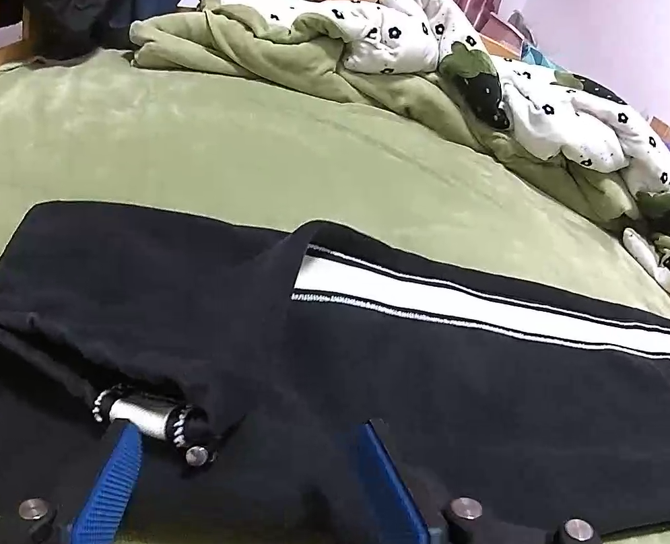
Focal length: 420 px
[request] What's the depth of point 120,55 in this frame in centimeters?
[reply] 70.0 cm.
[request] Give me the depth of the green bed @ 188,155. Use centimeters.
[reply] 39.6 cm.
[request] Which is the closer of the two, point 143,40 or point 144,362?
[reply] Point 144,362.
